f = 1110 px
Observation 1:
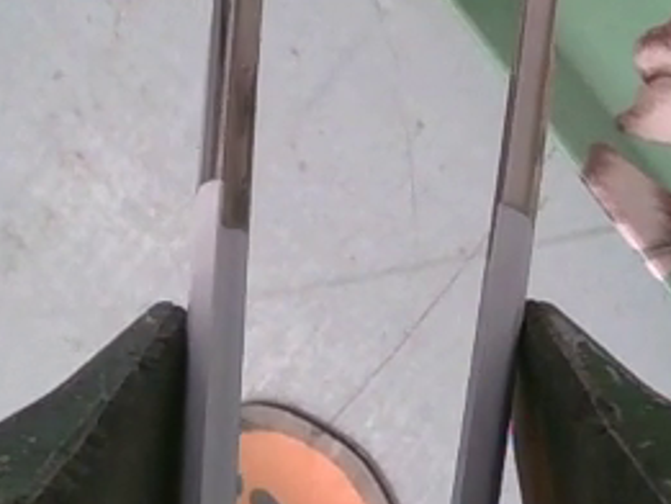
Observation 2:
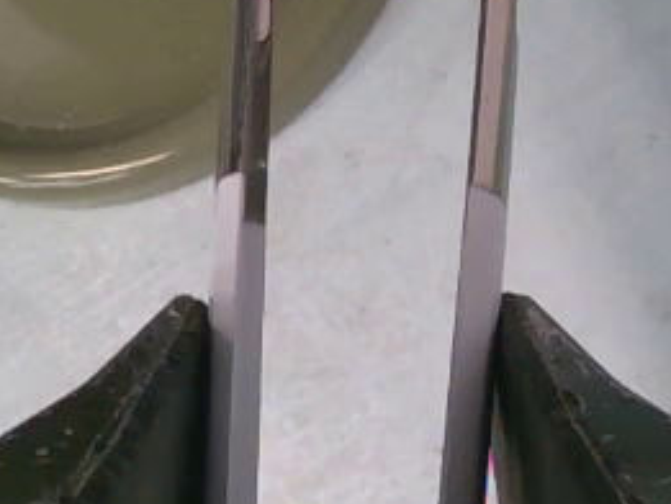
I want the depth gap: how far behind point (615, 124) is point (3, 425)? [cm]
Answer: 3.8
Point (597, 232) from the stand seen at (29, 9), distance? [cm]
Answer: 14.2
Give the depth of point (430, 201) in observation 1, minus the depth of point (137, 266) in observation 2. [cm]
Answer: 4.7
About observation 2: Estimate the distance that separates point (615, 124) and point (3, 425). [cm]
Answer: 15.9
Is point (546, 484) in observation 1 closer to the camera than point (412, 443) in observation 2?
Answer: Yes
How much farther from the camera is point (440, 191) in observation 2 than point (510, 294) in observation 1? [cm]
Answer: 10.3
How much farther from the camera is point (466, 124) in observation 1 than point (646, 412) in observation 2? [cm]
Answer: 19.9
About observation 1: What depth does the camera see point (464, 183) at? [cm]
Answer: 30.3
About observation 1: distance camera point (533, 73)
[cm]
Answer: 16.7
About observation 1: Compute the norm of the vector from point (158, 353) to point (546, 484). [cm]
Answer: 4.5
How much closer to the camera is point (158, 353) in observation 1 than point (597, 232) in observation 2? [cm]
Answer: 10.7
